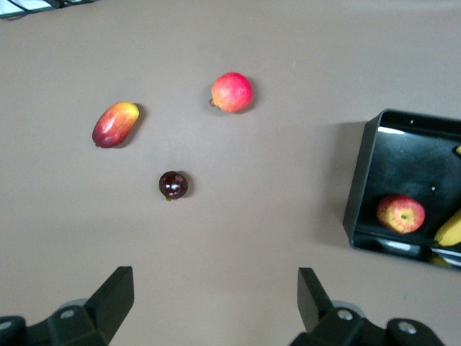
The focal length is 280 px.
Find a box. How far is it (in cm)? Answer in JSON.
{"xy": [408, 158], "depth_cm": 54.3}
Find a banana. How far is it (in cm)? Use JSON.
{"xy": [449, 234], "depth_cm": 51.2}
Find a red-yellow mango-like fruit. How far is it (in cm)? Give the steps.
Pixel: (114, 125)
Edge pixels: (101, 146), (128, 102)
Size in the image = sqrt((128 - 101)^2 + (146 - 102)^2) = 52 px
Physical size: about 11.4 cm
Depth = focal length * physical size / size in the image = 280 * 11.4 / 52 = 61.4 cm
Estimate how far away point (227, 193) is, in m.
0.61
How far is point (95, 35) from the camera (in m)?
0.62
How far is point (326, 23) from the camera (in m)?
0.54
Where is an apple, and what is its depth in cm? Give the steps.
Pixel: (402, 214)
Edge pixels: (394, 230), (407, 196)
Size in the image = sqrt((407 - 394)^2 + (230 - 196)^2) = 36 px
Physical size: about 6.6 cm
Depth = focal length * physical size / size in the image = 280 * 6.6 / 36 = 51.3 cm
